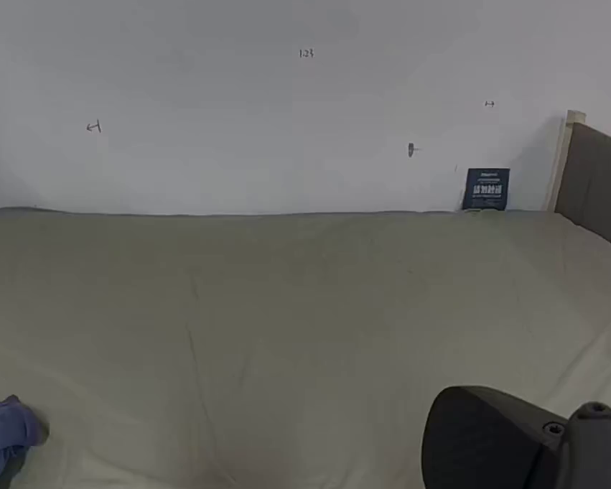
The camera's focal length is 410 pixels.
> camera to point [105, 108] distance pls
1.05 meters
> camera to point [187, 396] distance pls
0.60 meters
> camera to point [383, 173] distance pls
1.27 meters
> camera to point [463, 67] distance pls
1.14 meters
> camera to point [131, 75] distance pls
1.02 meters
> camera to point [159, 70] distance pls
1.02 meters
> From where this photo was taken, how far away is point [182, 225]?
1.11 meters
